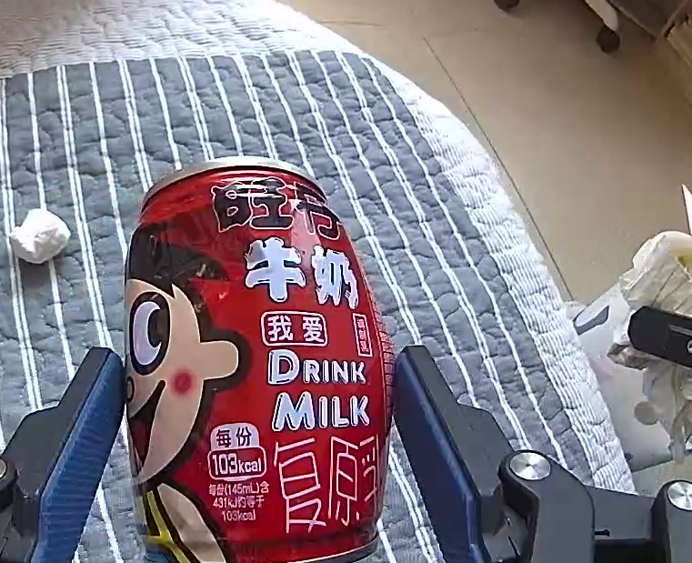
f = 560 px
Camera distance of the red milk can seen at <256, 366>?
It's 0.093 m away.

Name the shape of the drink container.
A barrel-like cylinder

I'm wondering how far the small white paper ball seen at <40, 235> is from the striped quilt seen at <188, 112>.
~0.134 m

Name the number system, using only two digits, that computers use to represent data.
Binary

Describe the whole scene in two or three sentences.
A gripper with dark blue and black jaws is around a red can of milk decorated with a cartoon face and Chinese and English text. Below it is a grey quilt with white stripes and a pale edge, with a small crumpled white ball lying on the left. A beige floor is visible at the upper right, and some crumpled whitish material and a black object are at the right edge.

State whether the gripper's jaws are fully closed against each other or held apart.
Held apart, around an object

